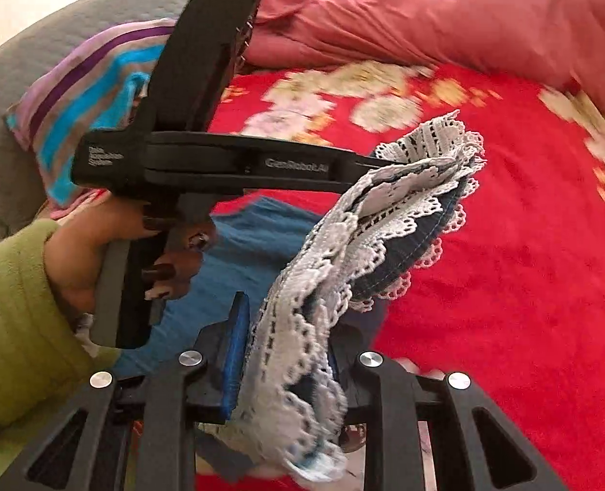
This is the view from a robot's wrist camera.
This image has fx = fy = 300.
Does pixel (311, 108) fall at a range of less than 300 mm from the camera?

No.

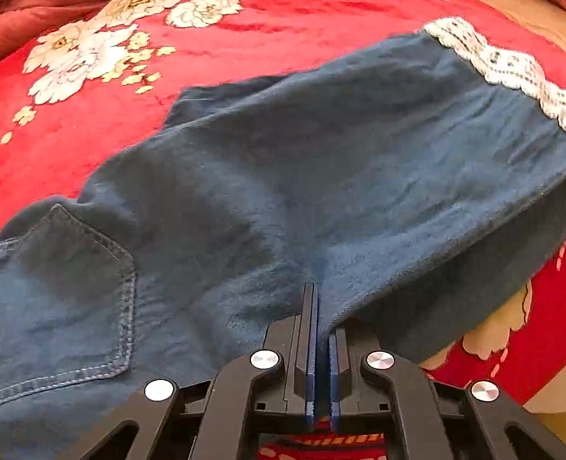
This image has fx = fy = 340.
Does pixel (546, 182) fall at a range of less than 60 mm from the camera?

No.

